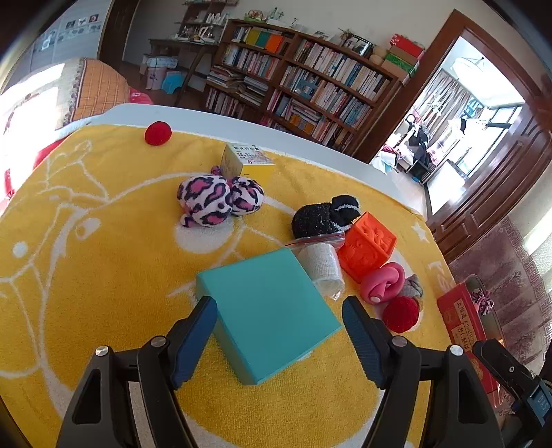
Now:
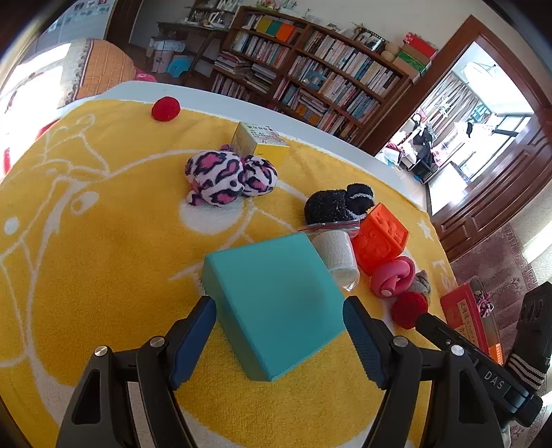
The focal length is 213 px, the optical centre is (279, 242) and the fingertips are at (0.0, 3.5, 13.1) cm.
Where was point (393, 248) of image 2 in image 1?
[379, 256]
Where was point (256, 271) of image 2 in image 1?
[242, 287]
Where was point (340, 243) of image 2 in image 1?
[324, 256]
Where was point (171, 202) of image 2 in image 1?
[166, 225]
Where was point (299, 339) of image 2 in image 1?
[283, 346]
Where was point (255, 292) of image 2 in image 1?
[241, 305]
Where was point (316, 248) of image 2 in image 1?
[301, 262]
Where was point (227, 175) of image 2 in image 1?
[215, 199]
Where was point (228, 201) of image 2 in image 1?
[218, 221]
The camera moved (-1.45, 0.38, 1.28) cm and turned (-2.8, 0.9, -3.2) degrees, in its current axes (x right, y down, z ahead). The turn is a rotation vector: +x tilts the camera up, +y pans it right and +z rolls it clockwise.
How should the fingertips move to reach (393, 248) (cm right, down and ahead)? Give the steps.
Same point in image 1: (379, 256)
Lens distortion: too large to triangulate
Depth by eye ≈ 19.3 cm
Right of the camera ≈ 11.5 cm
Down from the camera ≈ 0.6 cm
Offset = (right, down, depth) - fingertips = (11.5, 0.6, 19.3) - (0.0, 3.5, 13.1) = (11.5, -2.9, 6.2) cm
Between the fingers? no
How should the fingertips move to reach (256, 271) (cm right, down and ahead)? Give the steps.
Same point in image 1: (242, 287)
Lens distortion: small
Without the rotation = (242, 287) rotated by (2.8, -0.9, 3.2) degrees = (237, 274)
Parallax in x = 237 - 256 = -19 px
Pixels from centre = 237 - 279 = -42 px
Depth = (focal length * move right - pixels from centre * move ahead) / parallax = (213 * (-1.45) - (-42) * 1.28) / (-19) = (-308.85 - (-53.76)) / (-19) = -255.09 / (-19) = 13.4 cm
Right of the camera = (x - centre x) * depth / focal length = (256 - 279) * 13.4 / 213 = -1.4 cm
Down from the camera = (y - centre y) * depth / focal length = (271 - 242) * 13.4 / 213 = 1.8 cm
Offset = (right, down, depth) - fingertips = (-1.4, 1.8, 13.4) - (0.0, 3.5, 13.1) = (-1.4, -1.7, 0.3) cm
Between the fingers? maybe
